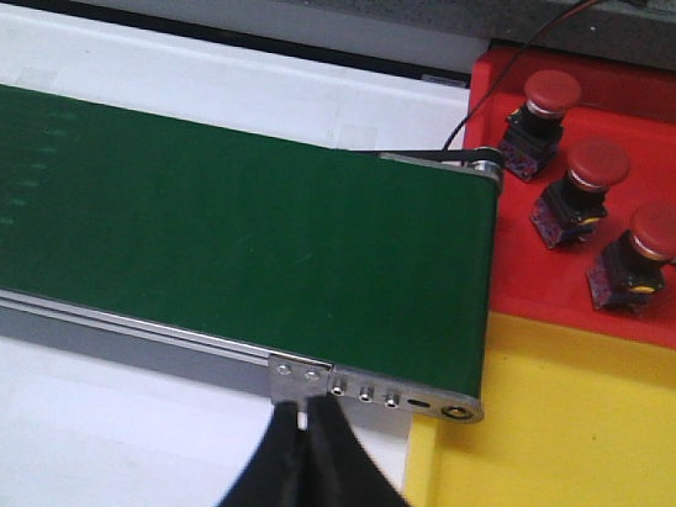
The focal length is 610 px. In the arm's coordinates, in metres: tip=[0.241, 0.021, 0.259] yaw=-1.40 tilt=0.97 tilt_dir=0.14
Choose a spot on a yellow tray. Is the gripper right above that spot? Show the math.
Yellow tray: pixel (576, 470)
Where the gripper would land: below the picture
Gap right in the picture ≈ 0.160 m
Gap up in the picture ≈ 0.071 m
Picture right, in the arm's axes = (cos(yaw), sin(yaw)) = (cos(-1.40), sin(-1.40)) = (0.170, -0.985)
Picture up, in the arm's axes = (-sin(yaw), cos(yaw)) = (0.985, 0.170)
Move = gap right × picture right + gap up × picture up = 0.160 × (0.170, -0.985) + 0.071 × (0.985, 0.170) = (0.097, -0.146) m
New position = tip + move = (0.241, 0.021) + (0.097, -0.146) = (0.338, -0.125) m
Length of the move = √(0.097² + (-0.146)²) = 0.175 m
Lined up (within 0.02 m)? 0.175 ≥ 0.02, so no
